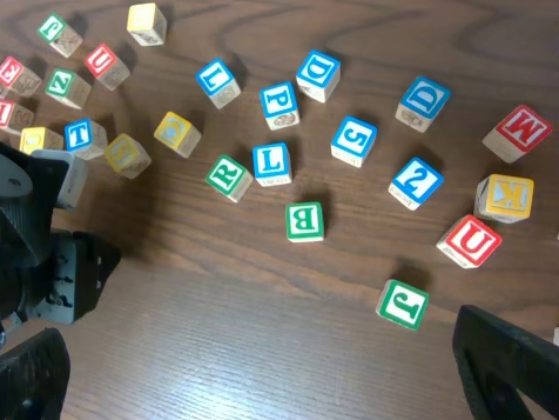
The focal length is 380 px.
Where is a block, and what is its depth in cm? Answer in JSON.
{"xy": [424, 99], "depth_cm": 31.7}
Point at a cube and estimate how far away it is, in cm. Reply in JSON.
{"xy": [417, 181], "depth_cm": 30.7}
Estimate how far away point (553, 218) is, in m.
0.307
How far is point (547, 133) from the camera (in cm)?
29.1
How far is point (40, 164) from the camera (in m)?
0.287
